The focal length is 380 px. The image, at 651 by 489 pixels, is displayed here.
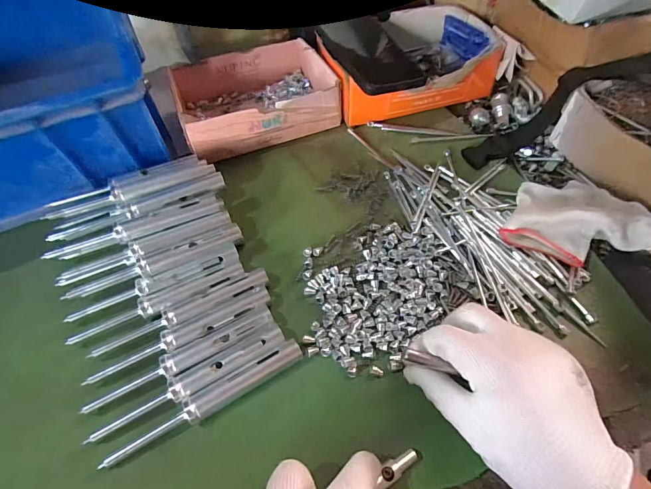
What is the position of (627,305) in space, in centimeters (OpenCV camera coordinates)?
(24.0, 4.8, 29.8)

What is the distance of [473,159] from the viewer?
1.293 ft

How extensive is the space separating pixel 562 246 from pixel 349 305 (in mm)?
184

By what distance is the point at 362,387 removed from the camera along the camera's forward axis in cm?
27.2

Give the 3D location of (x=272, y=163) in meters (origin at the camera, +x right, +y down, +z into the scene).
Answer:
(-0.059, -0.089, 0.413)

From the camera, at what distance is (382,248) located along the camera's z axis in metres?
0.339

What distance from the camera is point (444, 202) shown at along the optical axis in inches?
14.35

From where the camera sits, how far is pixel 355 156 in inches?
16.32

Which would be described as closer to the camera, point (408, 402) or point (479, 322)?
point (479, 322)

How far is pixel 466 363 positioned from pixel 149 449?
0.217m

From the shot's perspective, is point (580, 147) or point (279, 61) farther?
point (279, 61)

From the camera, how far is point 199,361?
10.90 inches

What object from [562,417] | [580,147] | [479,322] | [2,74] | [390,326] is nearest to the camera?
[562,417]

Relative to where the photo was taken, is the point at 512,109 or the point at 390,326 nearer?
the point at 390,326

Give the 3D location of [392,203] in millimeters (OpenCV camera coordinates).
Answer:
(66, -40, 372)

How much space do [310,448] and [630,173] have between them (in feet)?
1.157

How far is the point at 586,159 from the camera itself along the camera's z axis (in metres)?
0.368

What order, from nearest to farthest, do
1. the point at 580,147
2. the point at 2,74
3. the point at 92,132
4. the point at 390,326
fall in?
1. the point at 390,326
2. the point at 92,132
3. the point at 580,147
4. the point at 2,74

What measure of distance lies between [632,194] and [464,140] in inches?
6.29

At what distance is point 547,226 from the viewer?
31.5cm

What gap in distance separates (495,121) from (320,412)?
373 millimetres

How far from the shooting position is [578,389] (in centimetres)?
20.8

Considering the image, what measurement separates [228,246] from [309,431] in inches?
6.53
